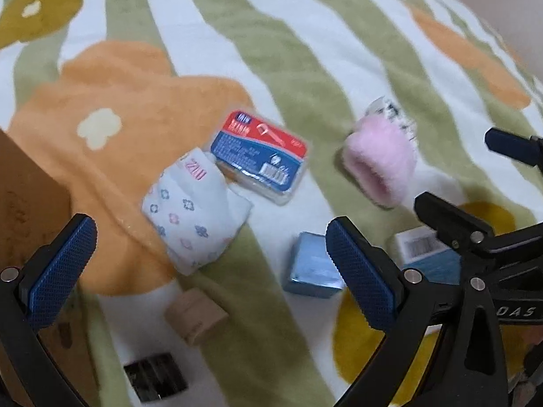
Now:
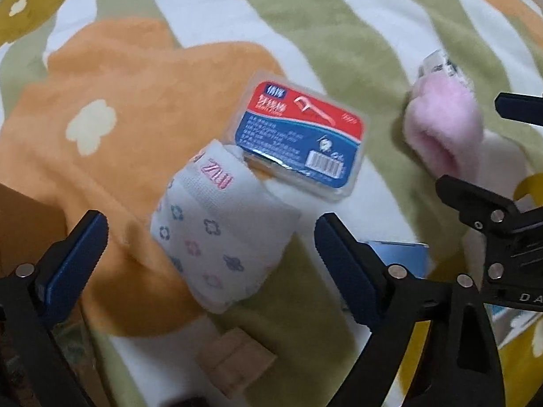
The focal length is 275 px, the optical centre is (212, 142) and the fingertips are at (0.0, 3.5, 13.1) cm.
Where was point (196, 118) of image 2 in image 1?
[184, 132]
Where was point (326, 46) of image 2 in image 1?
[290, 87]
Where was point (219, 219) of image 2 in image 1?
[194, 200]
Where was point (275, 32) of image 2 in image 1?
[252, 72]
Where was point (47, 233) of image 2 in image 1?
[57, 207]
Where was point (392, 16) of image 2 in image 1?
[351, 66]
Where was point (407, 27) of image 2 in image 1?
[362, 76]
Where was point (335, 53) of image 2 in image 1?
[296, 93]
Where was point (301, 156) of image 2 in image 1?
[256, 166]
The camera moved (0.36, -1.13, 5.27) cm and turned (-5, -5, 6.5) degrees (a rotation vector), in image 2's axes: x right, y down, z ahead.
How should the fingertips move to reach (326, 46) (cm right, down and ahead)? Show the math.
In image 1: (290, 87)
Lens distortion: too large to triangulate
Depth ≈ 16.1 cm
Right of the camera ≈ 7.5 cm
Down from the camera ≈ -6.3 cm
From the fingertips = (right, down, depth) - fingertips = (7.5, -6.3, 16.1) - (0.0, 3.5, 13.1) = (7.5, -9.8, 3.0) cm
Between the fingers? no
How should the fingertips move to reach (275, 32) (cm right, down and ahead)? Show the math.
In image 1: (252, 72)
Lens distortion: small
Without the rotation = (252, 72) rotated by (5, 5, -6.5) degrees = (268, 39)
Shift in x = 268 - 275 = -7 px, too small to triangulate
Depth ≈ 17.5 cm
Right of the camera ≈ 4.4 cm
Down from the camera ≈ -7.6 cm
From the fingertips = (right, down, depth) - fingertips = (4.4, -7.6, 17.5) - (0.0, 3.5, 13.1) = (4.4, -11.1, 4.4) cm
Between the fingers? no
